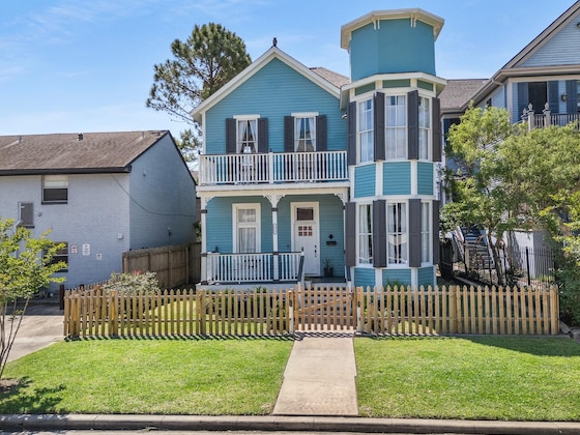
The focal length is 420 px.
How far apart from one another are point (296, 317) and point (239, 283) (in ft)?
16.3

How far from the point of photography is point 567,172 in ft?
39.3

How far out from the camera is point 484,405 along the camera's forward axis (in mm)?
6204

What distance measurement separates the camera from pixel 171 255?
772 inches

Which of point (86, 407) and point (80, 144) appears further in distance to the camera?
point (80, 144)

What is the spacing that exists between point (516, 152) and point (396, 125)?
3.69 m

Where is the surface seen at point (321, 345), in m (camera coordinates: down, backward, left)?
(2.89, -9.49, -0.72)

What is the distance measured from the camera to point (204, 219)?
1681 cm

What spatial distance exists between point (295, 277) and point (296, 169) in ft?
13.0

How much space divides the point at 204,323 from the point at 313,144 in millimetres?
8941

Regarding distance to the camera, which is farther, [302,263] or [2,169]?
[2,169]

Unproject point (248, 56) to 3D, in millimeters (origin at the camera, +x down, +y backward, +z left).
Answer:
(-10531, -27413, 2733)

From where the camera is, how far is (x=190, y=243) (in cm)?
2183

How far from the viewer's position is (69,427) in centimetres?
628

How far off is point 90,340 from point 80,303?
988 mm

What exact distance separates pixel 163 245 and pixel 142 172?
13.1ft

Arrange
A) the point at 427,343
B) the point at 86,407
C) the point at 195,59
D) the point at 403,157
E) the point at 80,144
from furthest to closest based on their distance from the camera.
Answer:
the point at 195,59 > the point at 80,144 > the point at 403,157 > the point at 427,343 > the point at 86,407

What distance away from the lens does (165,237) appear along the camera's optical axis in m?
21.4

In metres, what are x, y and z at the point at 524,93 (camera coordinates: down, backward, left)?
(-5.95, -19.89, -11.27)

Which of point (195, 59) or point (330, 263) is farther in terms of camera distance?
point (195, 59)

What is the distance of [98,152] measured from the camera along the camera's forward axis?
1946 centimetres

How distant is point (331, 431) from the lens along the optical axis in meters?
5.95

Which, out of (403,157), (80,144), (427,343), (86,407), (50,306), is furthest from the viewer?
(80,144)
